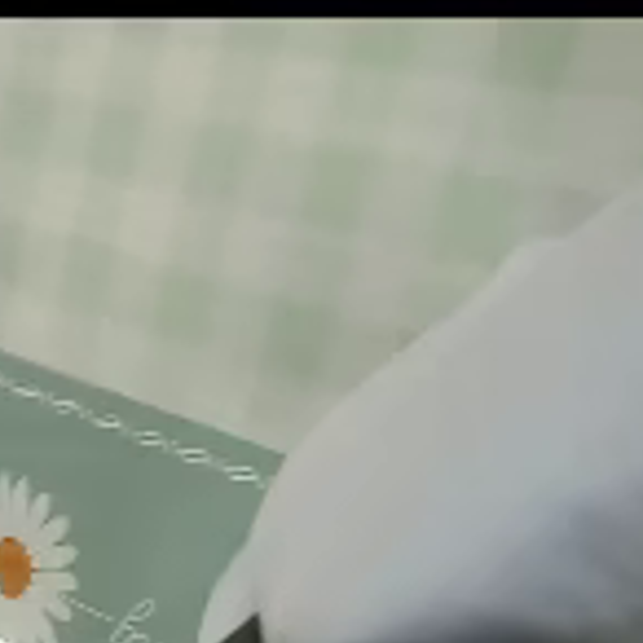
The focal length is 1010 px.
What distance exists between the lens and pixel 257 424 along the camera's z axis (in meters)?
0.560

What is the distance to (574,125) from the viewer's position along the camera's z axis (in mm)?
468

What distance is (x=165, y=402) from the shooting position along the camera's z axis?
1.943 ft

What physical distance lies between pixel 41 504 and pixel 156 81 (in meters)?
0.276

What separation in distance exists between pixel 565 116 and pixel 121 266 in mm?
272

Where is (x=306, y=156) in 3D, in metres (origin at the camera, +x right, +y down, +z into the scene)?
(-0.008, -0.085, 0.539)

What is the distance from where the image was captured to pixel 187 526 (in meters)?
0.586

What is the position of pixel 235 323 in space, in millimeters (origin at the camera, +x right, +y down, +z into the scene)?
(-48, 1, 564)

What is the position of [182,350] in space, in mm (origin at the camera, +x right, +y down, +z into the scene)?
(-80, 17, 583)

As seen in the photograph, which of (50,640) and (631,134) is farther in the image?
(50,640)

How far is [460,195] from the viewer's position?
0.496 metres

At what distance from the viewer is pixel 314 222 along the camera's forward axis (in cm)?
53.7

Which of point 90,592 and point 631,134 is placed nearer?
point 631,134

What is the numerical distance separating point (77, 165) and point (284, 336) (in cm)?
17.9

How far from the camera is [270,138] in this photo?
0.550 meters

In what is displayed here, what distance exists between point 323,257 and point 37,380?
226 millimetres

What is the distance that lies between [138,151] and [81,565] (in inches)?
10.25

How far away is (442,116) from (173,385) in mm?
216

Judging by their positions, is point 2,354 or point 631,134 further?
point 2,354

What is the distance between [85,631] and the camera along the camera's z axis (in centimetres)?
62.9

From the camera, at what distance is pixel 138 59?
0.593m
